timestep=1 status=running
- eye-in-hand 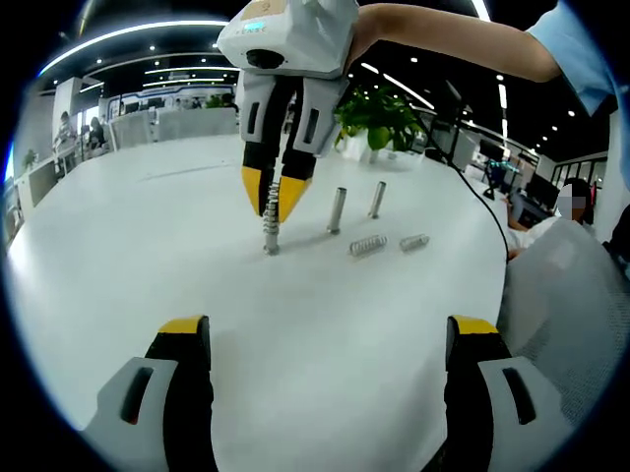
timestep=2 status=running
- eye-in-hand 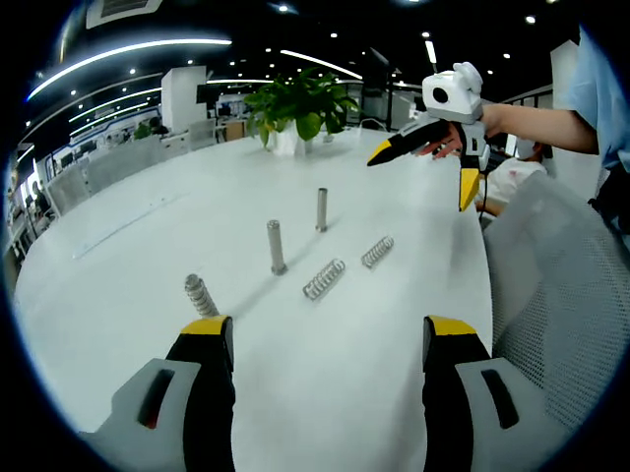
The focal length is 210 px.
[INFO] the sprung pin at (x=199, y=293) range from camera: 4.9 inches
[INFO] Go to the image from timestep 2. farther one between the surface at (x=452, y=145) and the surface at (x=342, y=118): the surface at (x=342, y=118)
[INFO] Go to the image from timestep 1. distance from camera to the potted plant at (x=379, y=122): 23.5 inches
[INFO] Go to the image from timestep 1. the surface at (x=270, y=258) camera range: 8.1 inches
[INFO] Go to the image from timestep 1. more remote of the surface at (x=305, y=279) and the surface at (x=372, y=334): the surface at (x=305, y=279)
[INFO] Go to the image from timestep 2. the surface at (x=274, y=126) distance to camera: 23.7 inches
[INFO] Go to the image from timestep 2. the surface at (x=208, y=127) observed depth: 101.6 inches
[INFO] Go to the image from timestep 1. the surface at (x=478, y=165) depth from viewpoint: 159.9 inches
